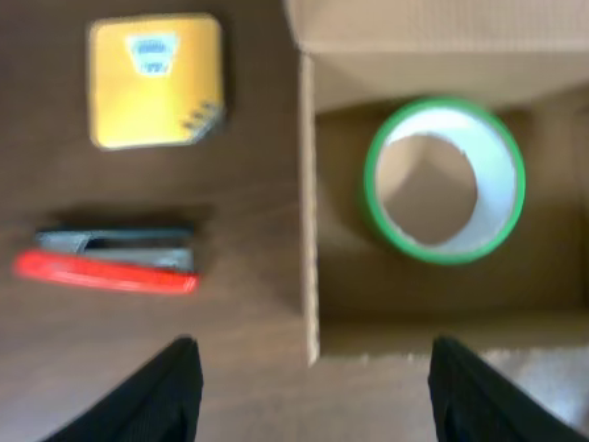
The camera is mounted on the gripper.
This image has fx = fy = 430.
[request] Looking from the camera, on which side of the tape roll would you find the yellow spiral notebook, left or right?
[reply] left
[request] With the camera turning rightward, would whatever is at the centre of the current view leave the shot earlier or later than the tape roll?
[reply] earlier
[request] Which side, right or left, should the arm veer to avoid clipping the yellow spiral notebook?
[reply] right
